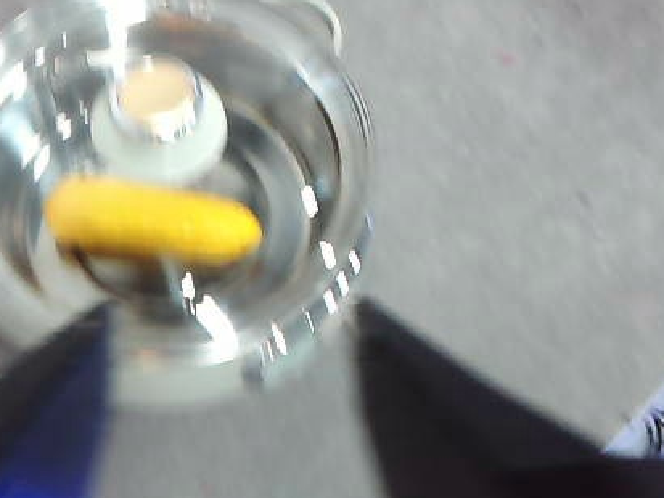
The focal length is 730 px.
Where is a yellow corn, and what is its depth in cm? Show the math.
Location: (156, 219)
Edge pixels: (46, 207), (260, 242)
Apparent span = sqrt((260 - 46)^2 + (242 - 207)^2) = 217 px
Physical span ≈ 13.5 cm
Depth = focal length * physical span / apparent span = 730 * 13.5 / 217 = 45.4 cm
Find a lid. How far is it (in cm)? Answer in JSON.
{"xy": [10, 110], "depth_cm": 43.5}
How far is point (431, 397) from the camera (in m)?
0.092
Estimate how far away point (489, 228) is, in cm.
54.7
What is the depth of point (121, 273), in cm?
47.6
